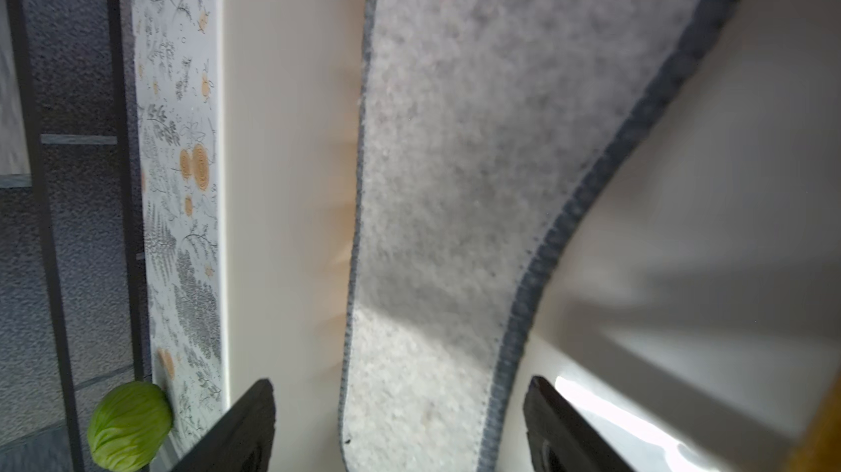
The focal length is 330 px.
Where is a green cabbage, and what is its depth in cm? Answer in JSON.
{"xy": [131, 420], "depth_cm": 42.0}
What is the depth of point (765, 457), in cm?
7.8
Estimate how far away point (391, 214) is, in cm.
10.1
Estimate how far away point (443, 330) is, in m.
0.098
